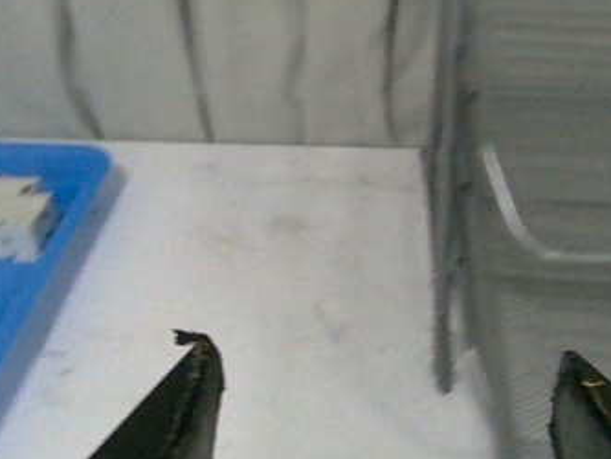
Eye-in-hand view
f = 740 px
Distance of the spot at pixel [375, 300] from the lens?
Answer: Approx. 52.5 centimeters
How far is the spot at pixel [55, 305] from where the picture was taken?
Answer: Approx. 52.6 centimeters
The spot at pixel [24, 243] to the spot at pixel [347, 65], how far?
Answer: Approx. 29.6 centimeters
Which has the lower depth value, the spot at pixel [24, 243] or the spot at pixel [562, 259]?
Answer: The spot at pixel [562, 259]
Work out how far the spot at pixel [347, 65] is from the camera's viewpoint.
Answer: Approx. 61.6 centimeters
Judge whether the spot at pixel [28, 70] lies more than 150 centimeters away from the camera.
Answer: No
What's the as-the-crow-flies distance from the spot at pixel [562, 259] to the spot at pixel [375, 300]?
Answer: Approx. 22.2 centimeters
